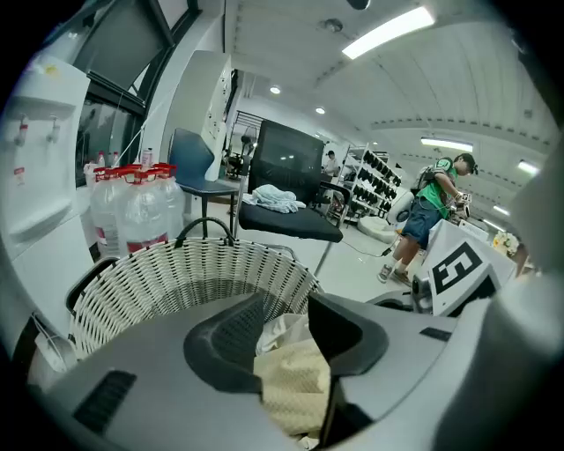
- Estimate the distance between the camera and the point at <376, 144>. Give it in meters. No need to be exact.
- It's 3.6 m away.
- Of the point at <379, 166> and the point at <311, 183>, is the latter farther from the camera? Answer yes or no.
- no
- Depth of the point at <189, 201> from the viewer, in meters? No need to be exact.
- About 1.2 m from the camera.
